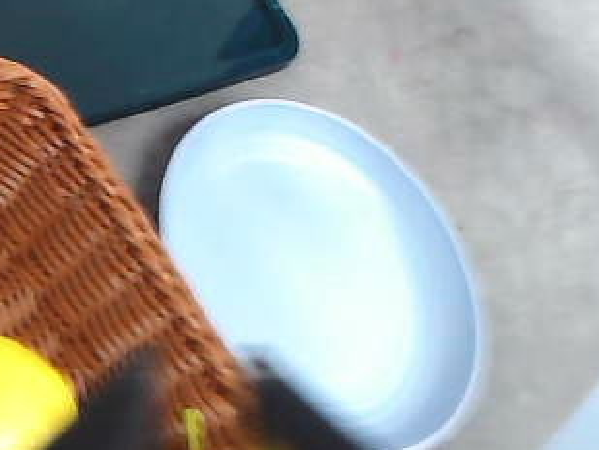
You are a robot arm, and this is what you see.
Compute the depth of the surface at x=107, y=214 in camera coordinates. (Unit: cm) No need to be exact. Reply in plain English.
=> Looking through the camera, the surface at x=107, y=214 is about 35 centimeters away.
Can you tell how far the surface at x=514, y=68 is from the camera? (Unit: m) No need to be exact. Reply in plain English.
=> From the viewpoint of this photo, the surface at x=514, y=68 is 0.71 meters away.
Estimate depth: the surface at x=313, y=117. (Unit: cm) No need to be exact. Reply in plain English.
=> The camera is separated from the surface at x=313, y=117 by 51 centimeters.
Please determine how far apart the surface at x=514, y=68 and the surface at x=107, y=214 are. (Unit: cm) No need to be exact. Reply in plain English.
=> The straight-line distance between the surface at x=514, y=68 and the surface at x=107, y=214 is 45 centimeters.
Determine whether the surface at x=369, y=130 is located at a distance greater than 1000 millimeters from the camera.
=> no
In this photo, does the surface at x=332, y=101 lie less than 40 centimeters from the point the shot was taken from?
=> no
